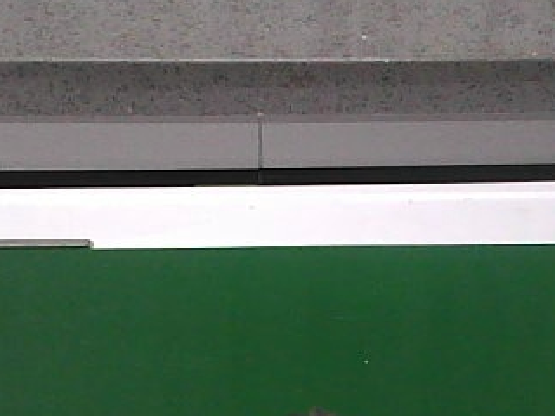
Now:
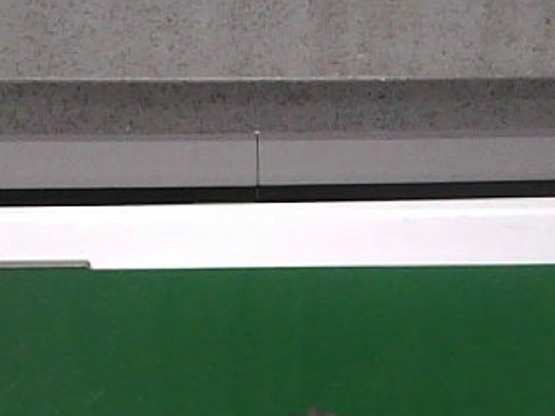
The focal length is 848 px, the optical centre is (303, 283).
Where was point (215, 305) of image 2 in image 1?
[217, 284]
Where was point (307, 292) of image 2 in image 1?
[310, 270]
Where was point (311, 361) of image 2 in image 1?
[313, 339]
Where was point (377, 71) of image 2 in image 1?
[380, 52]
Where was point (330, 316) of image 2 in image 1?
[332, 294]
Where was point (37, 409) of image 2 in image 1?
[37, 385]
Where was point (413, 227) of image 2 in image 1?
[416, 211]
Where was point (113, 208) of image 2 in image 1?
[115, 191]
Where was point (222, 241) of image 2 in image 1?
[224, 224]
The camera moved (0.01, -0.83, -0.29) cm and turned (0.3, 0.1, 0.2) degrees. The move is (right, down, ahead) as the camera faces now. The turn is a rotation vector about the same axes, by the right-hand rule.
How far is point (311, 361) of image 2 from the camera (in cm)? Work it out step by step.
Match in image 1: (313, 339)
Lens distortion: small
With the camera's turn undone = (313, 339) rotated by (-0.3, -0.1, -0.2) degrees = (312, 343)
Shift in y = 343 - 361 = -18 px
Pixels from centre = 343 - 283 = 60 px
Depth = (focal length * move down - pixels from centre * move ahead) / shift = (848 * (-0.83) - 60 * (-0.29)) / (-18) = (-703.84 - (-17.4)) / (-18) = -686.44 / (-18) = 38.1 cm
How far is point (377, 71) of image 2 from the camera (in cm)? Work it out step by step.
Match in image 1: (380, 52)
Lens distortion: small
With the camera's turn undone = (380, 52) rotated by (-0.3, -0.1, -0.2) degrees = (378, 57)
Shift in y = 57 - 71 = -14 px
Pixels from centre = 57 - 283 = -226 px
Depth = (focal length * move down - pixels from centre * move ahead) / shift = (848 * (-0.83) - (-226) * (-0.29)) / (-14) = (-703.84 - 65.54) / (-14) = -769.38 / (-14) = 55.0 cm
